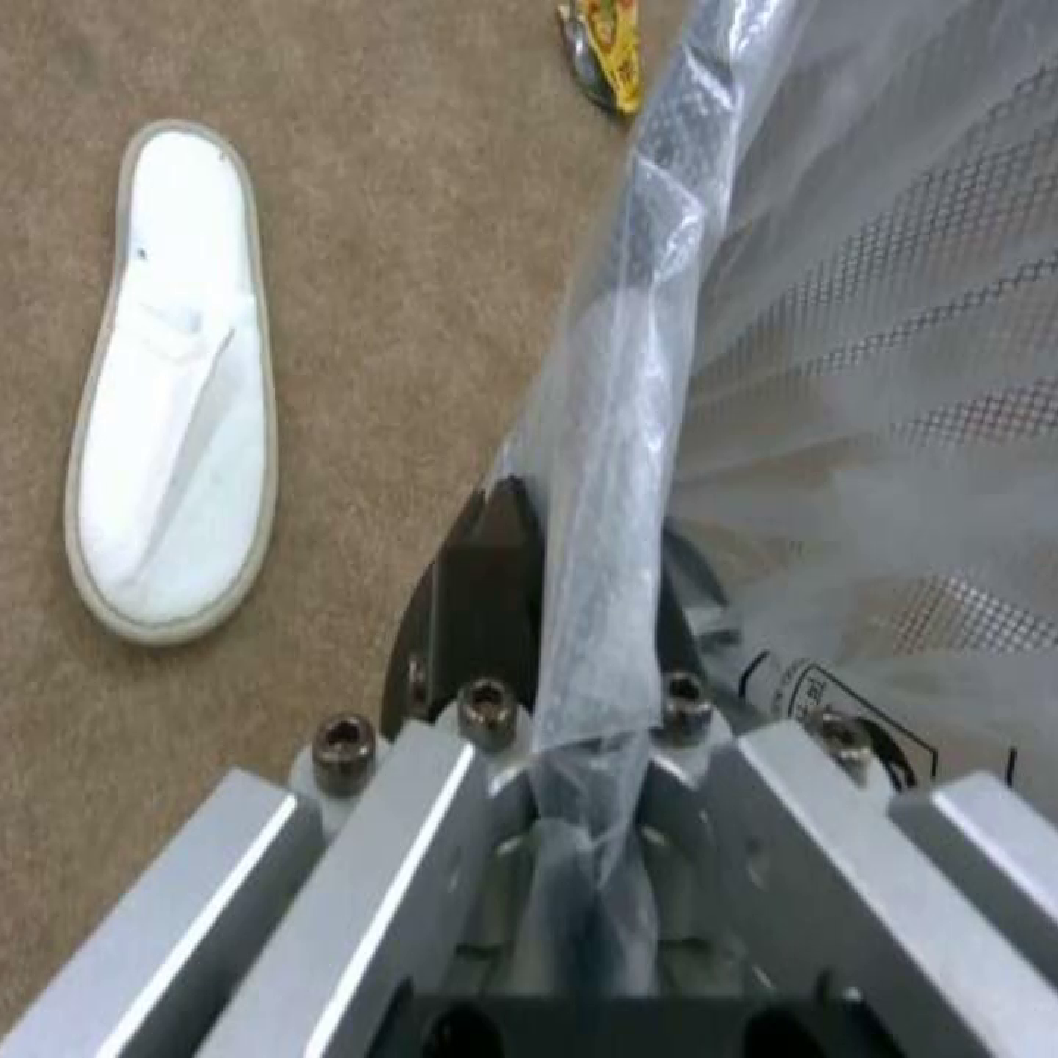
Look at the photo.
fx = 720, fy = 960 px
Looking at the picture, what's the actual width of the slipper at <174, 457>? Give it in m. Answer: Somewhere near 0.103 meters.
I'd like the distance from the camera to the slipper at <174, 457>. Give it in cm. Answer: Close to 39.8 centimeters.
